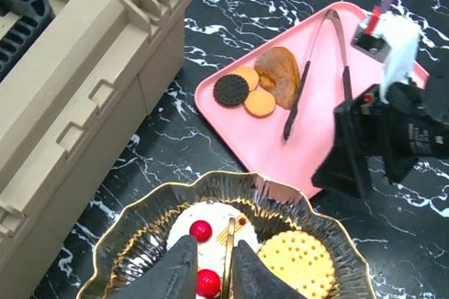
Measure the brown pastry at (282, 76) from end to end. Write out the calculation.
Real size ≈ 7.3 cm
Edges: (262, 54), (297, 92)
Size in the image = √((297 - 262)² + (92 - 54)²) = 52 px
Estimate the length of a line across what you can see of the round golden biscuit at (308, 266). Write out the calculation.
Real size ≈ 4.5 cm
Edges: (270, 238), (333, 284)
Size in the image = √((333 - 270)² + (284 - 238)²) = 78 px
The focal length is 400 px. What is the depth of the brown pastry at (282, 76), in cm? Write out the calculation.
Distance = focal length · real size / size in the image = 400 · 7.3 / 52 = 56.2 cm
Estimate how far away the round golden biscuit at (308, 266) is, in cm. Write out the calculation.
Distance = focal length · real size / size in the image = 400 · 4.5 / 78 = 23.1 cm
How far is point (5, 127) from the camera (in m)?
0.298
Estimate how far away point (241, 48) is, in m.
0.591
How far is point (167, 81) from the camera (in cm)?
53.9
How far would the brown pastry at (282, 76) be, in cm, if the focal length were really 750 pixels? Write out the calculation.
Distance = focal length · real size / size in the image = 750 · 7.3 / 52 = 105.3 cm
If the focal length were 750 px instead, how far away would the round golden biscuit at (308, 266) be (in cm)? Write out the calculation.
Distance = focal length · real size / size in the image = 750 · 4.5 / 78 = 43.3 cm
